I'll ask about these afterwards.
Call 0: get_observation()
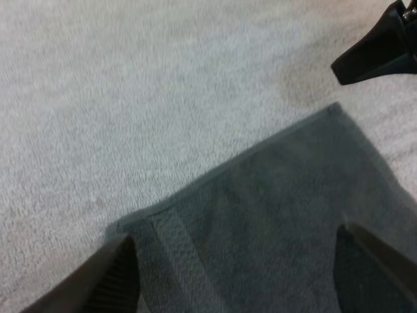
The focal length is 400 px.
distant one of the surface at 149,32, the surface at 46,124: The surface at 149,32.
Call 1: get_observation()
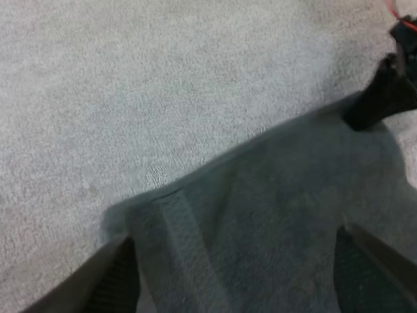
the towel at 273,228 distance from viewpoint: 28.8 centimeters.
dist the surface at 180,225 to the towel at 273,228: 6.7 centimeters.
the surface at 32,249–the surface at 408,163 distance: 31.9 centimeters.
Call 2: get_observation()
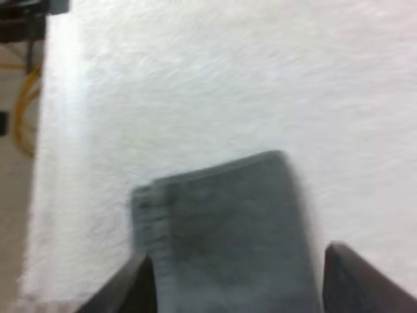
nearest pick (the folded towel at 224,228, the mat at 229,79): The folded towel.
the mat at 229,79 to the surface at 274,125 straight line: 5.7 centimeters.
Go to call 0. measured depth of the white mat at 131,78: 35.2 centimeters.
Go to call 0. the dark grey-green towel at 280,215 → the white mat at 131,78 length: 17.6 centimeters.
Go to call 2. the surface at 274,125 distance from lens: 33.6 centimeters.
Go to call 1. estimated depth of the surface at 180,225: 27.4 centimeters.
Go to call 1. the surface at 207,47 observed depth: 35.8 centimeters.
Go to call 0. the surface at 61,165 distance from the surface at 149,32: 14.7 centimeters.
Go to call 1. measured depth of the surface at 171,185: 31.6 centimeters.
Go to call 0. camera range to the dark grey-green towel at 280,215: 30.0 centimeters.
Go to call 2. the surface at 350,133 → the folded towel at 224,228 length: 13.2 centimeters.
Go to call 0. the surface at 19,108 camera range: 32.1 centimeters.
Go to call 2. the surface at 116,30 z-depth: 36.3 centimeters.
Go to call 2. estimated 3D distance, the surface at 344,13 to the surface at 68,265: 31.3 centimeters.
